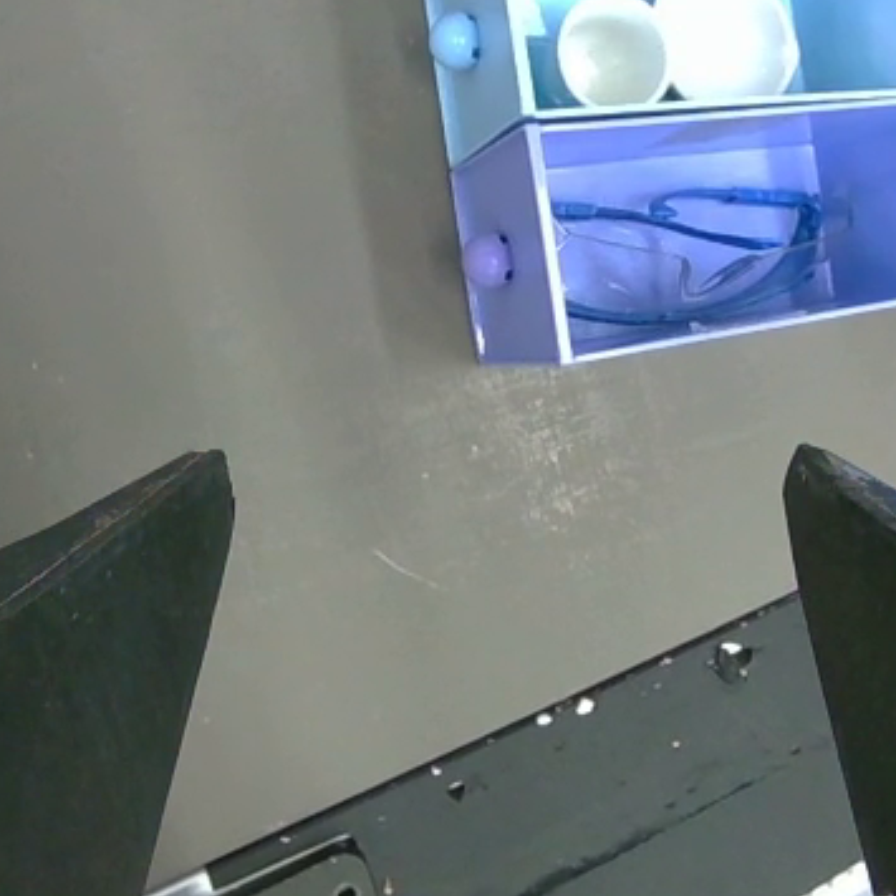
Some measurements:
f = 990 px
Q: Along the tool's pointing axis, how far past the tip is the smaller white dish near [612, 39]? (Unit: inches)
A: Still 9.3 in.
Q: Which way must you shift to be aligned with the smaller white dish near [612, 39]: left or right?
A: Right, no doubt.
